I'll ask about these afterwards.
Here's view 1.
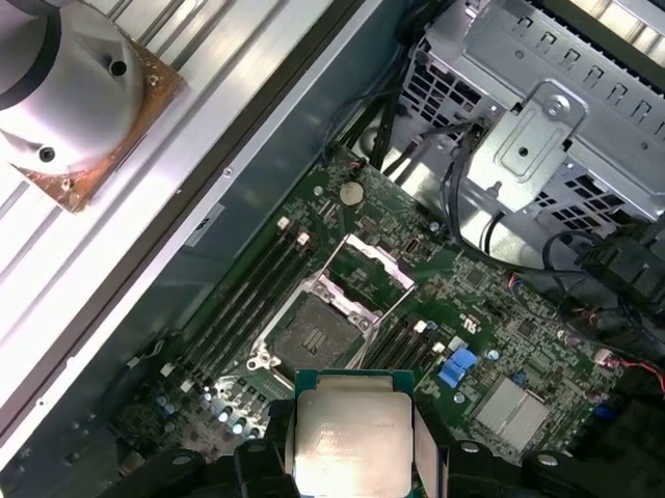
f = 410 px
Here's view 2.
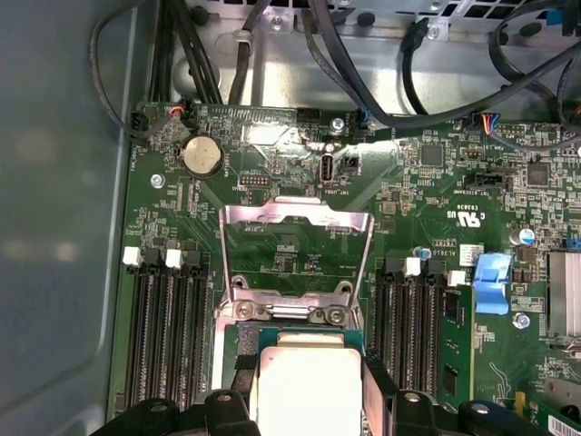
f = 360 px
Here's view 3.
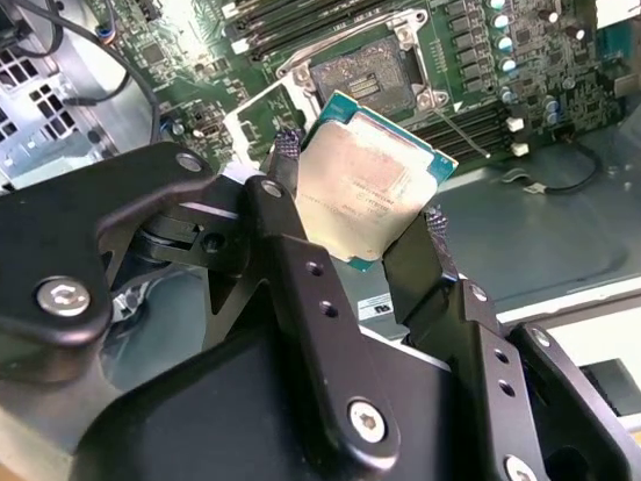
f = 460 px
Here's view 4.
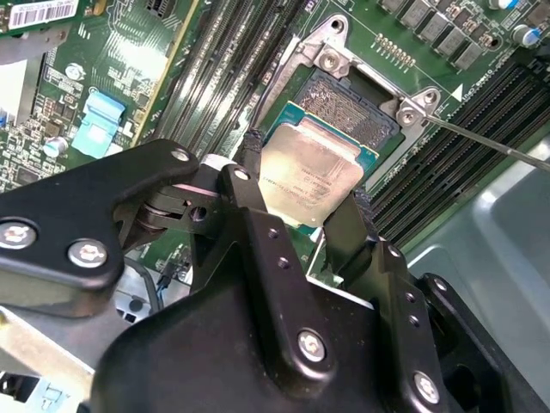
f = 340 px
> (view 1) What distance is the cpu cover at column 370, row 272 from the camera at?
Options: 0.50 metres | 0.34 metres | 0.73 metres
0.34 metres
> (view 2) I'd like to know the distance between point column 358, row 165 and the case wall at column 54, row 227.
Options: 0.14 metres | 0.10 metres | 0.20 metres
0.14 metres
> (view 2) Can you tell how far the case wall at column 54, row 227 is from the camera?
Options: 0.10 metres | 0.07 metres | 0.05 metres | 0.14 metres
0.14 metres
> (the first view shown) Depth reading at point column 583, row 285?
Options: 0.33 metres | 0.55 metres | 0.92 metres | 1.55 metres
0.33 metres
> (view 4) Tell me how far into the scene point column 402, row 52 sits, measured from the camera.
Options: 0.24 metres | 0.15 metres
0.15 metres
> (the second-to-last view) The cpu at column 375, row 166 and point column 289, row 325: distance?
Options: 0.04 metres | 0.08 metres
0.08 metres
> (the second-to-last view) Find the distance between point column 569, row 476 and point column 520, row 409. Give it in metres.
0.02 metres
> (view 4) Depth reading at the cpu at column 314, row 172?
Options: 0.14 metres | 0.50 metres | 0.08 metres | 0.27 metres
0.14 metres
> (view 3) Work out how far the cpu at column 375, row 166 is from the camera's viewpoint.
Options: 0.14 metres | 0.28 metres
0.14 metres
